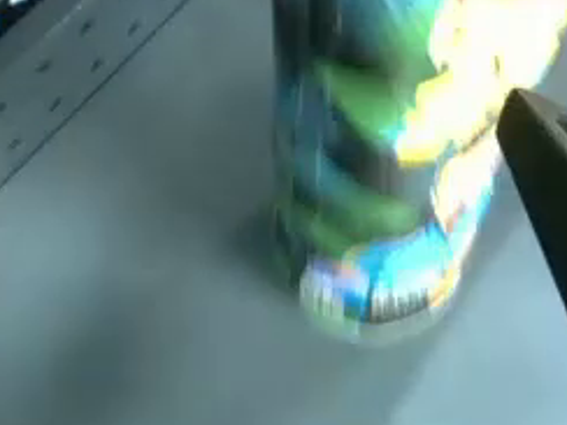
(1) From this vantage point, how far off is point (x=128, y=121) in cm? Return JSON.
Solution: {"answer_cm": 32.2}
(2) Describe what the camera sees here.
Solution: A shiny, colourful object stands on a plain grey surface, with green and blue patterns and a very bright glare on its right side. A dark pointed part, probably the gripper's, comes in from the right edge, and a strip with dark marks or holes crosses the top left corner. The picture is blurry.
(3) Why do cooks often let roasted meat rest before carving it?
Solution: Resting helps the meat hold on to its juices, so less runs out when it is cut.
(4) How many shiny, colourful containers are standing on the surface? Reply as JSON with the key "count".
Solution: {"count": 1}
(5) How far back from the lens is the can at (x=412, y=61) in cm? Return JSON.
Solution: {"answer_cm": 15.4}
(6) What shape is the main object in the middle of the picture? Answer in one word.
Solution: Cylindrical
